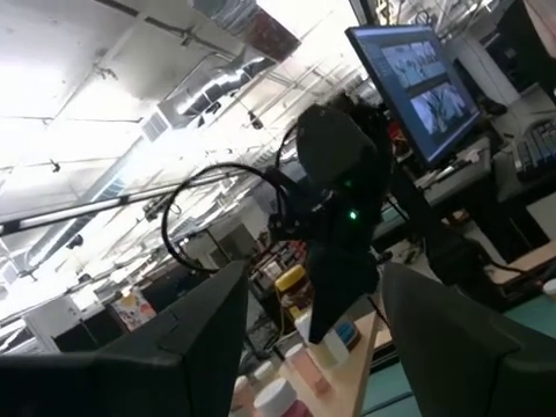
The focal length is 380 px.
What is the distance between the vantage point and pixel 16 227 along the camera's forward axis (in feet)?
9.50

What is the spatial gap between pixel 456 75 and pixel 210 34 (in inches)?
106.17

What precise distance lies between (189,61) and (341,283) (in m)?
3.75

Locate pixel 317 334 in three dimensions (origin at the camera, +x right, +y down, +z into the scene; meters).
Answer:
(0.040, 0.127, 0.377)

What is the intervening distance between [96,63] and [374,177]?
3.15 metres

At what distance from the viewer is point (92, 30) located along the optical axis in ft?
8.67

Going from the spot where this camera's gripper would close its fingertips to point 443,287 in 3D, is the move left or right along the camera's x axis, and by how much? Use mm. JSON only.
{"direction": "right", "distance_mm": 26}

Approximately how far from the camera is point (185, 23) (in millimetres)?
3176

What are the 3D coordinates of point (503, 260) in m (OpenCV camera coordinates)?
(0.617, 0.141, 1.012)

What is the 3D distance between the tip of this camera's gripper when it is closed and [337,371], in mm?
435

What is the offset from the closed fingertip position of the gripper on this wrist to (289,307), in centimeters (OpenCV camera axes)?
(0.4, 12.1, 42.5)

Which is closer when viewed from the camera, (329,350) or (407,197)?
(329,350)

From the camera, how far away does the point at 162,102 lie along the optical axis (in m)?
3.78

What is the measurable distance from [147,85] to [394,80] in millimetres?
3081

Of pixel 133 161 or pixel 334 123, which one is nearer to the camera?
pixel 334 123

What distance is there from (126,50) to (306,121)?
10.388 feet

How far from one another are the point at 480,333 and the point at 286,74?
5163 millimetres

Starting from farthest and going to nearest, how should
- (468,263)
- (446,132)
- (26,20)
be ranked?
(26,20) → (446,132) → (468,263)

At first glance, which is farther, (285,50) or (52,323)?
(52,323)

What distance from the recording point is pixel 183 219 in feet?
15.75

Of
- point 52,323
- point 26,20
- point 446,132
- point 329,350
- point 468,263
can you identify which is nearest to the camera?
point 329,350

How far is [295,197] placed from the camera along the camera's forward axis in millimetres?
376

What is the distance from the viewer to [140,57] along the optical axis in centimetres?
317.6

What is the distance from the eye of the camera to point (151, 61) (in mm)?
3303

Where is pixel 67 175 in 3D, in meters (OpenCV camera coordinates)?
(-2.149, -0.337, 3.843)

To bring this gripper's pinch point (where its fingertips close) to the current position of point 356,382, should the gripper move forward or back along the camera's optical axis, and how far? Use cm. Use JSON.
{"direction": "forward", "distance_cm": 33.0}

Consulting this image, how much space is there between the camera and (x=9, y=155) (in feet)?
10.25
